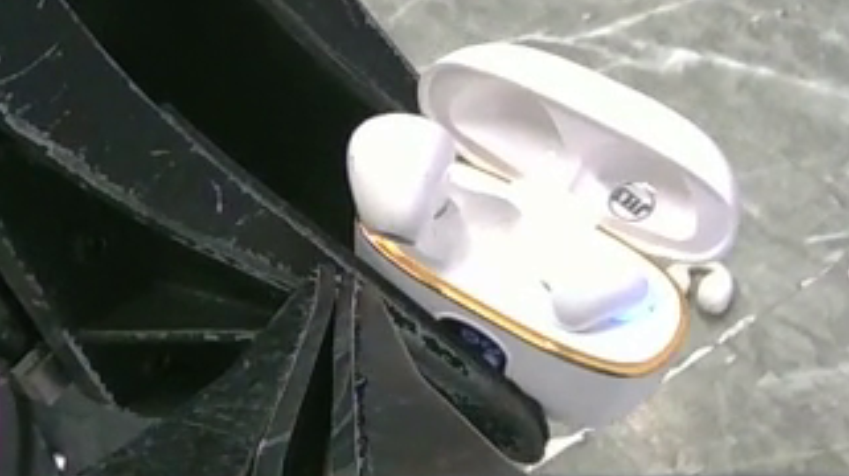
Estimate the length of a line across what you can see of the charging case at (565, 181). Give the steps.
Physical span: about 4.6 cm
Edges: (479, 355), (615, 83)
Span in the image = sqrt((615 - 479)^2 + (355 - 83)^2) = 304 px
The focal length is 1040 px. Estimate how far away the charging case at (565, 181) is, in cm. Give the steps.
Depth = focal length * physical span / span in the image = 1040 * 4.6 / 304 = 15.7 cm
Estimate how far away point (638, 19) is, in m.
0.480
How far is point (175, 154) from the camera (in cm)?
15.6
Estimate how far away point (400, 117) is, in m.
0.155
